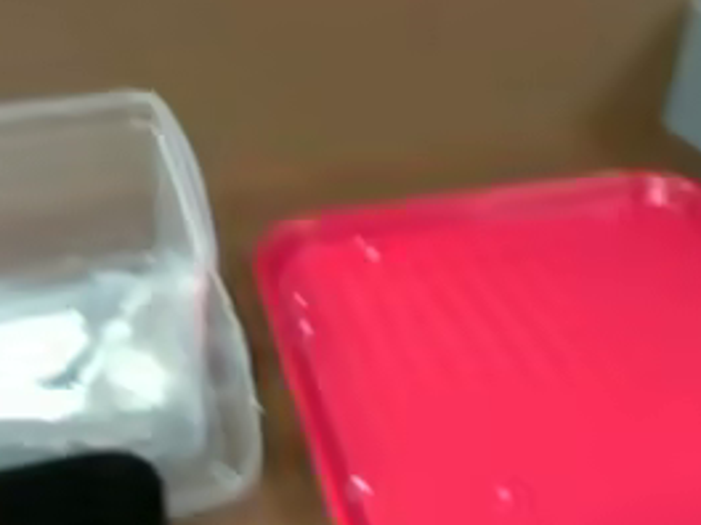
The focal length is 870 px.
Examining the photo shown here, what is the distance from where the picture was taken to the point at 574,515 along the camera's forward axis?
34.3 cm

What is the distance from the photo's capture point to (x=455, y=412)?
0.394m

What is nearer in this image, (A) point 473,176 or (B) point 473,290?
(B) point 473,290

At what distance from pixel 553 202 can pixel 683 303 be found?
11.7 cm

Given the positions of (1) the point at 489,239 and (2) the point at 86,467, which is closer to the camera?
(2) the point at 86,467

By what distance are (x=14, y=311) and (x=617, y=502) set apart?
1.018 ft

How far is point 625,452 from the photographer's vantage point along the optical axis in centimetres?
37.1

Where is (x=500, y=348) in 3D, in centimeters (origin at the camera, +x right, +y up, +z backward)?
(7.6, -4.3, -43.3)

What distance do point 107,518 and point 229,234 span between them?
0.238 m

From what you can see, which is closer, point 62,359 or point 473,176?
point 62,359

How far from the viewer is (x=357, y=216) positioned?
1.722ft

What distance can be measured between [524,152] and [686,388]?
0.905ft

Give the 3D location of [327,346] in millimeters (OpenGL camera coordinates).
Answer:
(-10, -41, -438)

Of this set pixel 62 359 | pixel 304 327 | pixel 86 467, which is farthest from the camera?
pixel 304 327

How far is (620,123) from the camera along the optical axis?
26.84 inches

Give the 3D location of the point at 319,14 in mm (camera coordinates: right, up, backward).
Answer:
(-20, 169, -576)

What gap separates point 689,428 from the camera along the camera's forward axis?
38.1 cm

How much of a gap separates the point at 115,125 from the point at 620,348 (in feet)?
0.925

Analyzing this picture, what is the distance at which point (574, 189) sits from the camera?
0.550m

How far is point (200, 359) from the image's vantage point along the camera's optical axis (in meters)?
0.342

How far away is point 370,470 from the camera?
0.366 m

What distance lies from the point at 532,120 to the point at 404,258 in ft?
0.729

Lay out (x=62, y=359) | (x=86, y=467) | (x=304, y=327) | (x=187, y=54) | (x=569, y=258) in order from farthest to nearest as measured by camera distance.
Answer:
(x=187, y=54), (x=569, y=258), (x=304, y=327), (x=62, y=359), (x=86, y=467)
